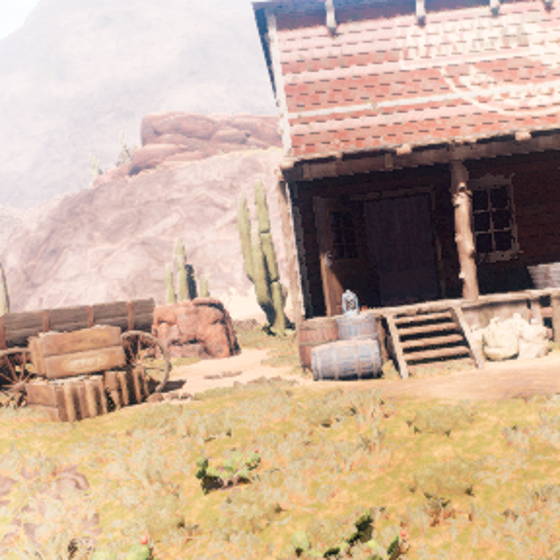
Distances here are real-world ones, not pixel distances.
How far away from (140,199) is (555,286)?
41026 millimetres

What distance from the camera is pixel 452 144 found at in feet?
34.6

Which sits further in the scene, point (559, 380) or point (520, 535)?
point (559, 380)

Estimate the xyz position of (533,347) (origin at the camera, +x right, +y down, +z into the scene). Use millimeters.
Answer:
(4154, 1102, 9729)

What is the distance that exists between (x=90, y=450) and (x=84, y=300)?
3859 cm

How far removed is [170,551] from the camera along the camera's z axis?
5.48 metres

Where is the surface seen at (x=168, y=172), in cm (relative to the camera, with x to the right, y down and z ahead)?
(-843, -812, 5076)

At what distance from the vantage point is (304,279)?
42.1 feet

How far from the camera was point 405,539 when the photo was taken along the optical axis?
475 cm

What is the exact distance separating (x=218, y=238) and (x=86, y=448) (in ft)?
119

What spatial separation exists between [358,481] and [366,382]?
3051 mm

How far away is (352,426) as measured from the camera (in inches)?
270

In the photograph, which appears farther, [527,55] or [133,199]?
[133,199]

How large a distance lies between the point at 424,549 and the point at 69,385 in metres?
5.33

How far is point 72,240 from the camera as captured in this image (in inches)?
1986

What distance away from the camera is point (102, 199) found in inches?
2034

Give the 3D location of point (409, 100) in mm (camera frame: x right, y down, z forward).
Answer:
(2653, -3559, 12778)

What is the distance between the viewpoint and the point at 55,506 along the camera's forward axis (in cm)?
633

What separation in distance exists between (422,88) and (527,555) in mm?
10397

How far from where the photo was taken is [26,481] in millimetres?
6899

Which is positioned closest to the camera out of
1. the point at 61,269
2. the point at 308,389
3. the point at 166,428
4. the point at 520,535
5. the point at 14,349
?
the point at 520,535

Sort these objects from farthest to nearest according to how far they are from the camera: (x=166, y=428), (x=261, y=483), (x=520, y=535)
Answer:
1. (x=166, y=428)
2. (x=261, y=483)
3. (x=520, y=535)

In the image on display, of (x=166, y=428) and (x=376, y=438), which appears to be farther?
(x=166, y=428)
